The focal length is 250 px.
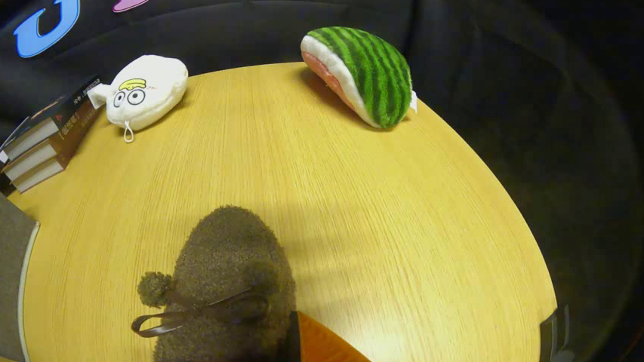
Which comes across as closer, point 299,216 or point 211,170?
point 299,216

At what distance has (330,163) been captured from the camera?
0.29 m

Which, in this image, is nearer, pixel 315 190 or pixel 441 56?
pixel 315 190

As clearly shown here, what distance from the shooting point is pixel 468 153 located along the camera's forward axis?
0.33 metres

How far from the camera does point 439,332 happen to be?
15.1cm

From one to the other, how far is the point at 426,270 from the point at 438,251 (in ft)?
0.09

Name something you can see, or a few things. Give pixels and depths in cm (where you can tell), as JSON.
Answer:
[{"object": "round light-wood table", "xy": [385, 237], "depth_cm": 21.9}, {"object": "thin brown ribbon bow", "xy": [173, 317]}]

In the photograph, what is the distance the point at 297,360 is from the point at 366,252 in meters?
0.14

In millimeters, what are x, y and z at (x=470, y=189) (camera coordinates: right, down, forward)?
(190, 5, 276)

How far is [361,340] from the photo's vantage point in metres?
0.15

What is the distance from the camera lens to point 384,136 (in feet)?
1.11

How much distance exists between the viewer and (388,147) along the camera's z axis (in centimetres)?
32.0

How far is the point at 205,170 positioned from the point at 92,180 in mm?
204

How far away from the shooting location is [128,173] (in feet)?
0.88

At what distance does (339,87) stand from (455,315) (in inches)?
13.57

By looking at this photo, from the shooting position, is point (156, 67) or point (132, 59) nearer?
point (156, 67)

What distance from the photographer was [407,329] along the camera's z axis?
155 mm

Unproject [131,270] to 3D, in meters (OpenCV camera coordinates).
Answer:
(-0.181, 0.093, 0.171)
